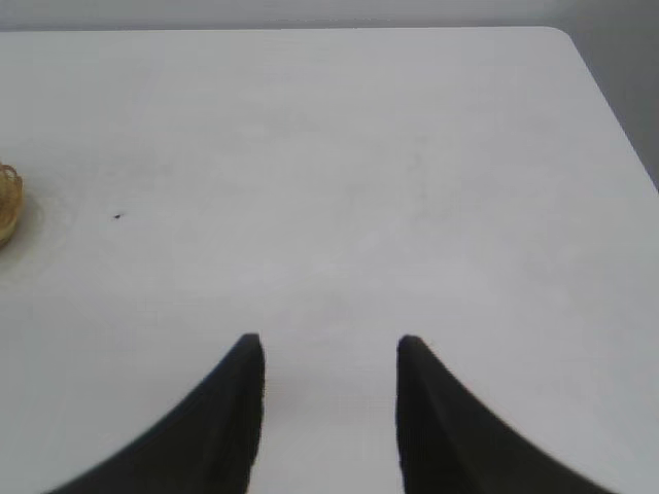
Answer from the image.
The basket at 6,201 is how far from the camera?
42.0 cm
How much extra distance from the camera does the point at 71,203 have compared with the point at 27,343?
8.8 cm
How much farther into the scene does the point at 131,162 lie than the point at 515,468?
41.7 cm
closer to camera: the point at 281,265 or the point at 248,112?
The point at 281,265
Compute the norm of the vector from the basket at 6,201 to the point at 515,468.
45.1 cm
